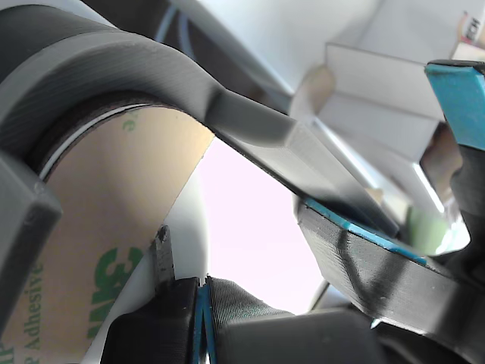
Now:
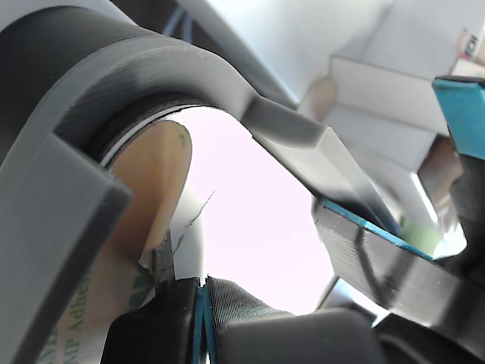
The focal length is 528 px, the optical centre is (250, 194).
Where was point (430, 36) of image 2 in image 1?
[430, 20]
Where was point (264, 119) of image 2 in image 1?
[230, 115]
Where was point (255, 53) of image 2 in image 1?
[244, 43]
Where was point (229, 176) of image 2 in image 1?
[192, 179]
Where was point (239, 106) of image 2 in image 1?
[201, 103]
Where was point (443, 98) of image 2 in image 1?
[437, 85]
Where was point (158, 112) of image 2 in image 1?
[101, 114]
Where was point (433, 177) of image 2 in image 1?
[437, 167]
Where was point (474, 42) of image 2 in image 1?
[475, 26]
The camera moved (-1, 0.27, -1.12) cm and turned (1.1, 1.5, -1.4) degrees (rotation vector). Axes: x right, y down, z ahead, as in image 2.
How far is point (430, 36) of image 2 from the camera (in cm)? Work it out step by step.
In image 1: (430, 20)
Lens distortion: too large to triangulate
Depth by eye ≈ 30.9 cm
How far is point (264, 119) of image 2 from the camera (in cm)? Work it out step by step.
In image 1: (230, 115)
Lens distortion: small
With the camera's turn undone = (230, 115) rotated by (-1.1, -1.5, 1.4) degrees = (218, 125)
Shift in x = 218 − 264 = -46 px
Pixels from centre = 218 − 250 = -32 px
Depth = (focal length × move right − pixels from centre × move ahead) / shift = (528 × (-1) − (-32) × (-1.12)) / (-46) = (-528 − 35.84) / (-46) = -563.84 / (-46) = 12.3 cm
